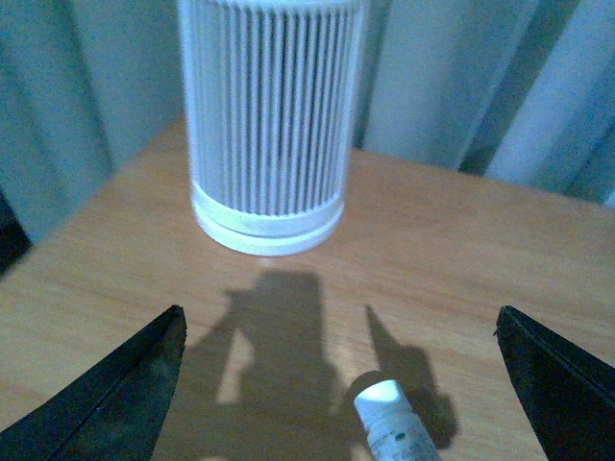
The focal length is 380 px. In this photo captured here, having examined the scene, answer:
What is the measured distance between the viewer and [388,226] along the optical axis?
308mm

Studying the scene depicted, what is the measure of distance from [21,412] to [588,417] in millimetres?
222

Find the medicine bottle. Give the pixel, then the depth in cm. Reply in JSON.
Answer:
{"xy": [388, 423], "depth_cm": 17.4}

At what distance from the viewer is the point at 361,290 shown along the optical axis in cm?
25.5

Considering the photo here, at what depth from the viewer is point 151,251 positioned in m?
0.260

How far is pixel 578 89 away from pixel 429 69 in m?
0.143

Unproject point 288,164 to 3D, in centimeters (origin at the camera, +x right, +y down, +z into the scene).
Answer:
(-1.2, -4.3, 23.4)

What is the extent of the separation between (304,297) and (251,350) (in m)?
0.048

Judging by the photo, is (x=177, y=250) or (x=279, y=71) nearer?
(x=279, y=71)

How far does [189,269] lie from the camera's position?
0.253 metres

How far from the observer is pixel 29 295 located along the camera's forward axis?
8.81 inches

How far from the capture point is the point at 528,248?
0.311 metres

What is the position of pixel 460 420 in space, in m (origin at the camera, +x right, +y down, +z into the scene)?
(0.079, 0.096, 0.197)

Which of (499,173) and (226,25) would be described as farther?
(499,173)

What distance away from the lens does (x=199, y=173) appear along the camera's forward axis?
255mm

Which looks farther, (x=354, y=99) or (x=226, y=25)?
(x=354, y=99)

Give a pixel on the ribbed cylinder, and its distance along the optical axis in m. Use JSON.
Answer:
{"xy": [269, 125], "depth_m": 0.216}

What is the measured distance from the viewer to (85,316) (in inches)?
8.56

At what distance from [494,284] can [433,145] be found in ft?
0.633

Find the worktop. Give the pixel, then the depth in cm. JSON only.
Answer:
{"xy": [480, 240], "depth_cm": 31.0}
